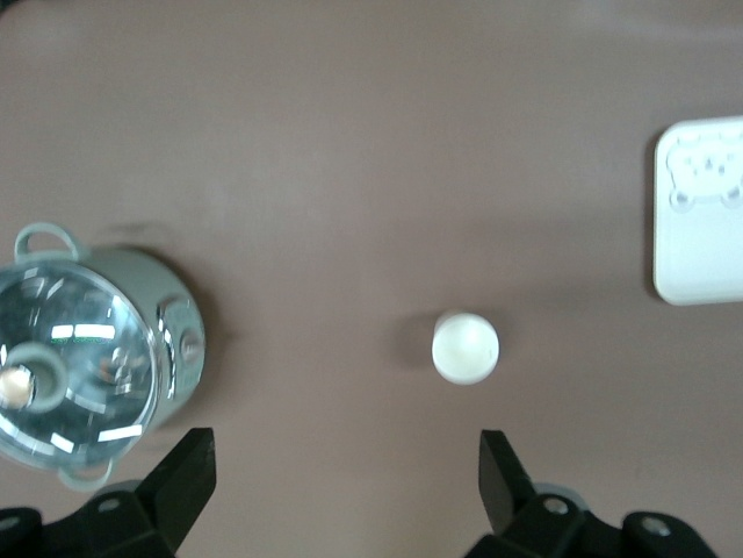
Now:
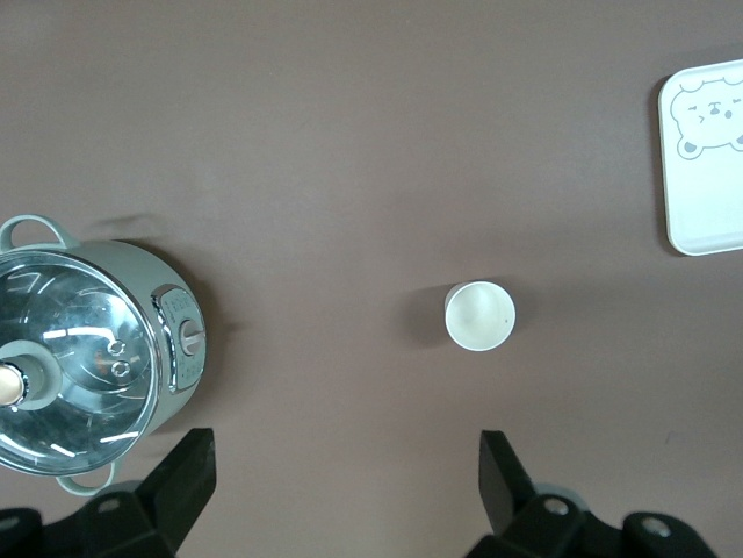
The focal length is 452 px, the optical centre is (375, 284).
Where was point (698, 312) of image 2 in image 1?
[676, 355]
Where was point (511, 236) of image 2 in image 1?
[503, 270]
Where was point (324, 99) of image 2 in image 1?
[333, 125]
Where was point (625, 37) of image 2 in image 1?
[628, 87]
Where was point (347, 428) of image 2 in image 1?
[333, 438]
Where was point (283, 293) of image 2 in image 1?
[281, 307]
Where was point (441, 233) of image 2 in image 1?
[436, 262]
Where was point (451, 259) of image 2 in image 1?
[443, 288]
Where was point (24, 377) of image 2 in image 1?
[34, 377]
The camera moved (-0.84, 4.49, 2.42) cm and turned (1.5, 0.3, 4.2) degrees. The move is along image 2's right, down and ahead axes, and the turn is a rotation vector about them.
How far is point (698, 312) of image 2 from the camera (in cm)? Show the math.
Match in image 1: (676, 355)
Lens distortion: small
With the camera's turn undone = (676, 355) rotated by (-1.5, -0.3, -4.2) degrees = (679, 345)
Shift in y = 345 - 312 = 33 px
Pixels from centre = 345 - 284 = 61 px
Depth = (focal length · move down - pixels from centre · move ahead) / shift = (452 · 4.49 - 61 · 2.42) / 33 = (2029.48 - 147.62) / 33 = 1881.86 / 33 = 57.0 cm
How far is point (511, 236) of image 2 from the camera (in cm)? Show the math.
Match in image 1: (503, 270)
Lens distortion: small
With the camera's turn undone = (503, 270) rotated by (-1.5, -0.3, -4.2) degrees = (499, 273)
Shift in y = 273 - 236 = 37 px
Pixels from centre = 273 - 284 = -11 px
Depth = (focal length · move down - pixels from centre · move ahead) / shift = (452 · 4.49 - (-11) · 2.42) / 37 = (2029.48 - (-26.62)) / 37 = 2056.1 / 37 = 55.6 cm
